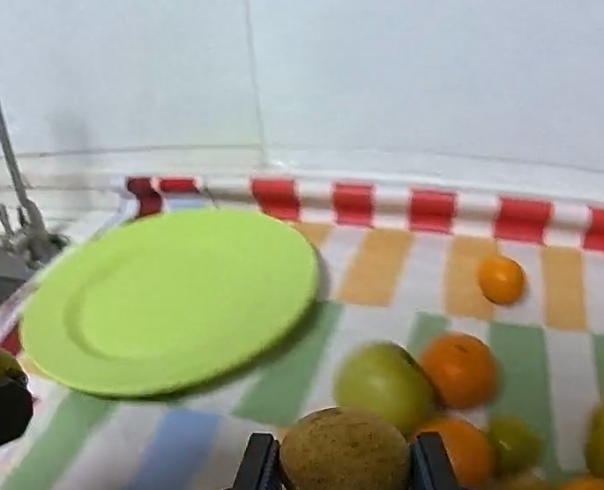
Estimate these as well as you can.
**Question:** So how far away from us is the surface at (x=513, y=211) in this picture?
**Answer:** Roughly 40.7 cm.

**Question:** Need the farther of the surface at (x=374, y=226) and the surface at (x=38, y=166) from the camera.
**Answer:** The surface at (x=38, y=166) is further.

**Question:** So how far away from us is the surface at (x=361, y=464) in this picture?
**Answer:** It's about 10.3 cm away.

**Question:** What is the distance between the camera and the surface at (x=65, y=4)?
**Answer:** Approximately 46.4 cm.

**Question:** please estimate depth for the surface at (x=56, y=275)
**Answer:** 41.1 cm from the camera.

